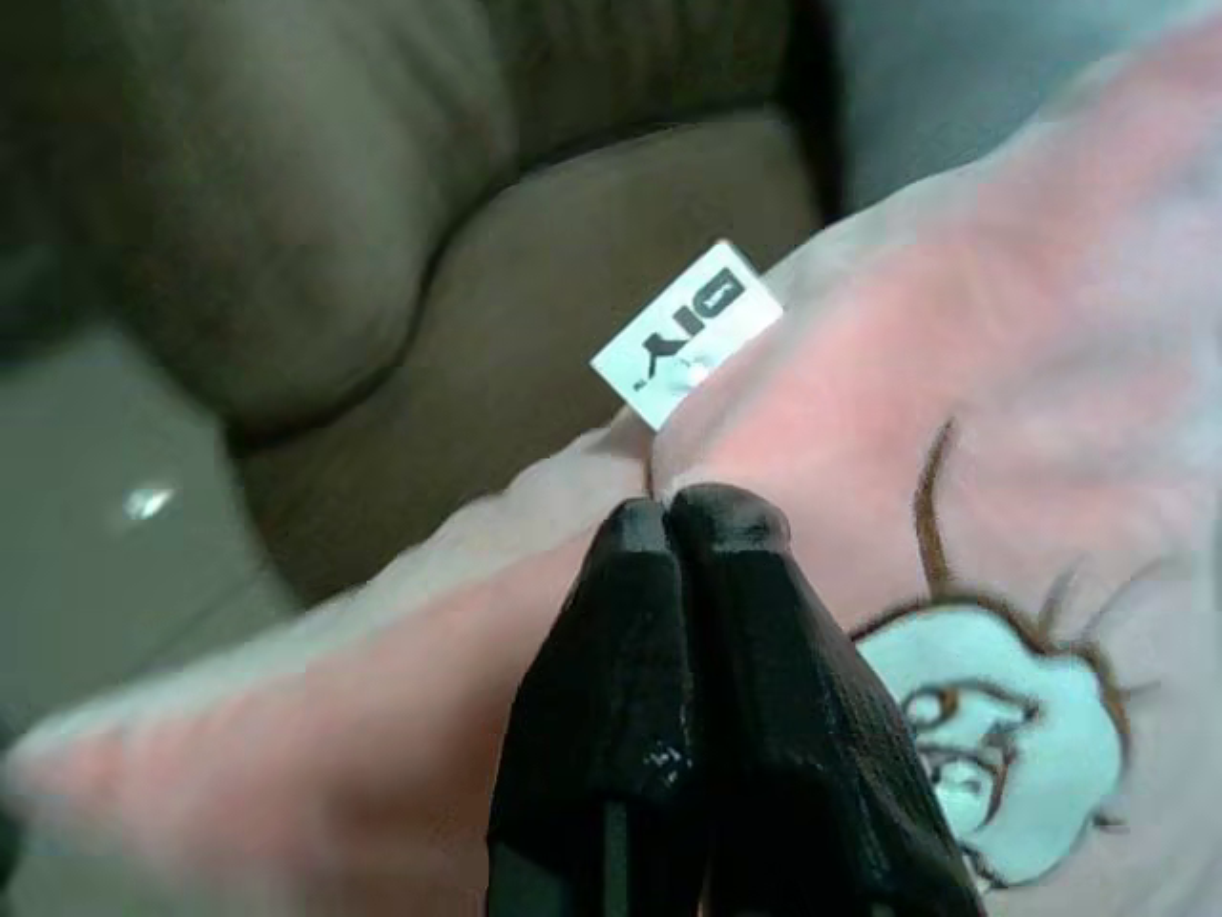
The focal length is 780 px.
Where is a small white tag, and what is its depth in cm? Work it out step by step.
Position in the image: (718, 304)
Edges: (620, 396), (755, 273)
Span in pixels = sqrt((755 - 620)**2 + (396 - 273)**2) = 183 px
Physical span ~ 3.5 cm
Depth = focal length * physical span / span in pixels = 780 * 3.5 / 183 = 14.9 cm
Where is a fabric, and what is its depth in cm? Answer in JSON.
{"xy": [974, 415], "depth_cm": 13.2}
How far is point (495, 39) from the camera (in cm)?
55.7
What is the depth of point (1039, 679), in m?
0.128
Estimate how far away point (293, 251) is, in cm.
40.8
